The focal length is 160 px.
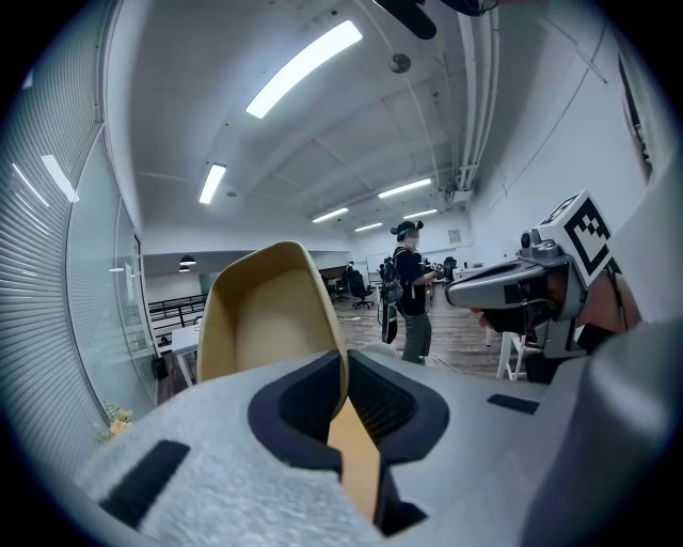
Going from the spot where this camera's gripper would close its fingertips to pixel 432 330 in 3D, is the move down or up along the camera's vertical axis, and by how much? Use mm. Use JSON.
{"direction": "down", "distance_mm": 959}

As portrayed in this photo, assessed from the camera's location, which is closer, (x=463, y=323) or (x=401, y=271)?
(x=401, y=271)

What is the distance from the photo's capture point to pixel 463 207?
16.355 feet

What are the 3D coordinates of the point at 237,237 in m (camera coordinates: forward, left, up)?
(3.910, 2.802, 0.954)

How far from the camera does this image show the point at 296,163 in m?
3.106

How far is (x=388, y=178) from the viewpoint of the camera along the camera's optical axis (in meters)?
4.137

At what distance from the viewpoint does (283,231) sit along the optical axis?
514.9cm

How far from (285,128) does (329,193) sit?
8.845ft

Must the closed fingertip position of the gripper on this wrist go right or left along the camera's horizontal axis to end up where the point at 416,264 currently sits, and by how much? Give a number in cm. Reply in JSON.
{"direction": "right", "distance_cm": 72.2}

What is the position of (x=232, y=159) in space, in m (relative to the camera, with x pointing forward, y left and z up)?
(2.434, 2.134, 2.235)

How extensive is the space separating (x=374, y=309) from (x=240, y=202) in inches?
191.06

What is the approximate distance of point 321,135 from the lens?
94.75 inches

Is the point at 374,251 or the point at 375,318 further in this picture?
the point at 374,251

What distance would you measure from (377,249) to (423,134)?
373.2 centimetres

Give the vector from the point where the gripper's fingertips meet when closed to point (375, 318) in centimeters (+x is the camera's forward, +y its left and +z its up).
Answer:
(357.0, -82.0, -104.5)

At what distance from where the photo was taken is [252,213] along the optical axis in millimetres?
4215

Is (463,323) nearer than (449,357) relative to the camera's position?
No

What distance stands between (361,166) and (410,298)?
137.95 inches

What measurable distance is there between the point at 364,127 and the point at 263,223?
12.280 feet

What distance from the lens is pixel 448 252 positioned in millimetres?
5283

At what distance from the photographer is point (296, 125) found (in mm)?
2075

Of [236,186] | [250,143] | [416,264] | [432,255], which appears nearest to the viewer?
[416,264]

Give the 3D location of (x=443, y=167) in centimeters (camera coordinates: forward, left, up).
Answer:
(338.2, -273.8, 280.1)

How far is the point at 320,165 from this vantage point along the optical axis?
3292 millimetres

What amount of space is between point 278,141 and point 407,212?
468.6cm

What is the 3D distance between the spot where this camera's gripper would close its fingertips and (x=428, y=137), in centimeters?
309.3

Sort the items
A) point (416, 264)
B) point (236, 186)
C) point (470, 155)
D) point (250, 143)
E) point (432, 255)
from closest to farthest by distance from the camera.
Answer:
point (416, 264)
point (470, 155)
point (250, 143)
point (236, 186)
point (432, 255)
